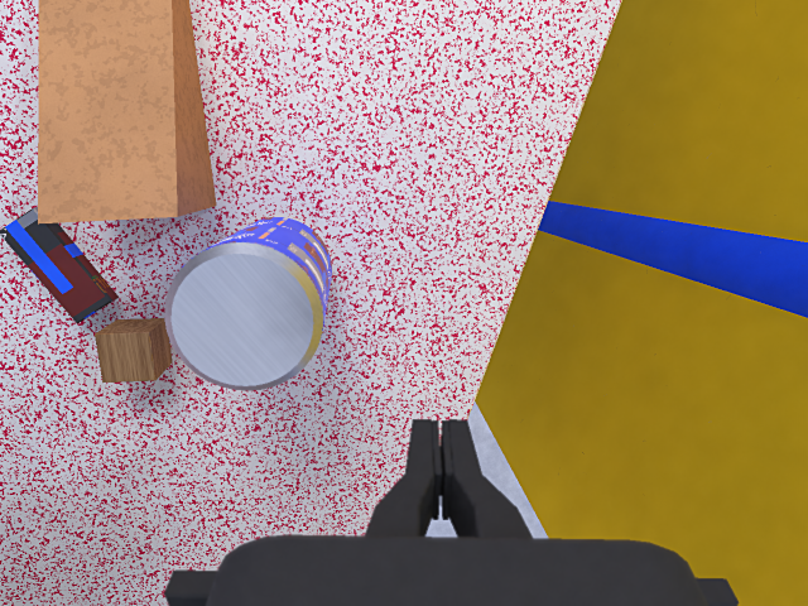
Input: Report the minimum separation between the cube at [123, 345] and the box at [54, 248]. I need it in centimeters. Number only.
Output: 1.1
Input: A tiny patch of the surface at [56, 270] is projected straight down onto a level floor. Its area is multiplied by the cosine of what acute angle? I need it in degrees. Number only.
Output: 0
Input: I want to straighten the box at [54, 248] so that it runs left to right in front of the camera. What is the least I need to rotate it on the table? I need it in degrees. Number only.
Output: 58
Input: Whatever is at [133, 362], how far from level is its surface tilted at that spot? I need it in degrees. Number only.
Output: 0
